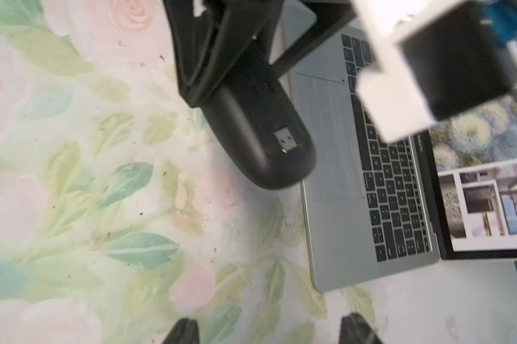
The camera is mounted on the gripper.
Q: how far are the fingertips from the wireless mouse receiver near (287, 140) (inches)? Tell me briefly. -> Something like 4.4 in.
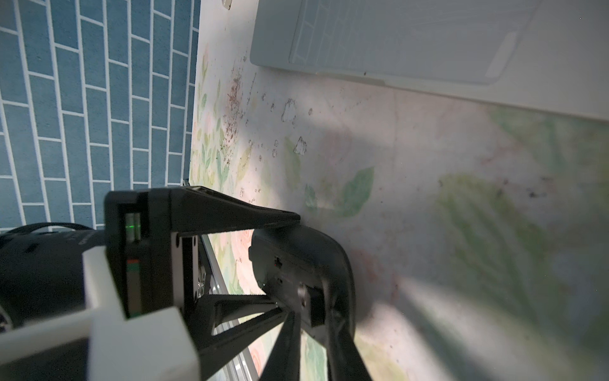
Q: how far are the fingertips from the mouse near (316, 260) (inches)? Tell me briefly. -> Something like 1.2 in.
